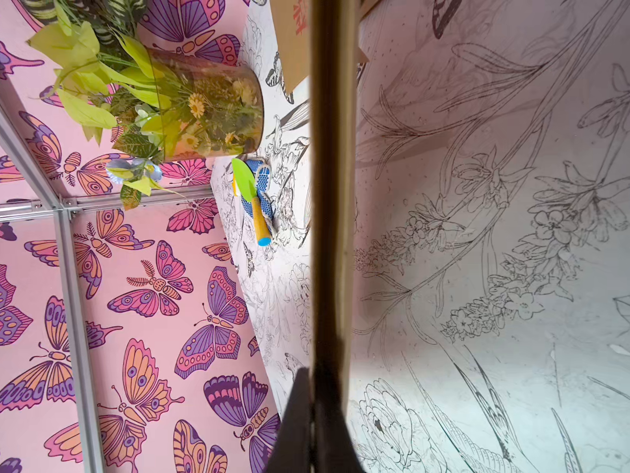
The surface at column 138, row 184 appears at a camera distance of 444 mm.
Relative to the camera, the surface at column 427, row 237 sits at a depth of 249 mm.
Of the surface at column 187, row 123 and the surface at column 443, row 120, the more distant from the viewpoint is the surface at column 187, row 123.
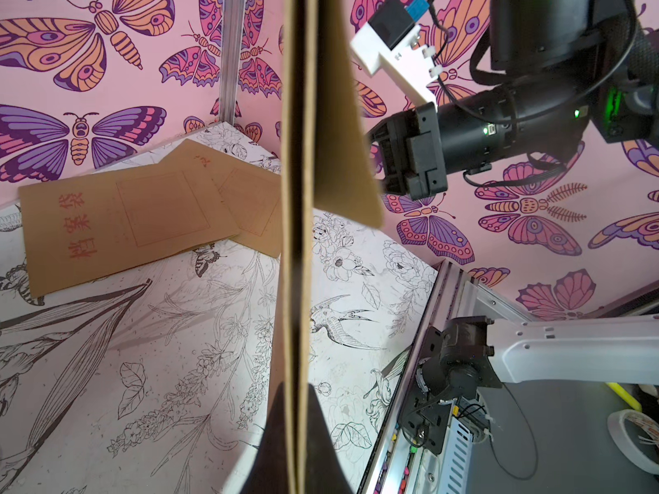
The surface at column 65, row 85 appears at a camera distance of 429 mm.
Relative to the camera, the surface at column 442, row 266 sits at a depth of 715 mm.
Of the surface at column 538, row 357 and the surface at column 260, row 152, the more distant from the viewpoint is the surface at column 260, row 152.
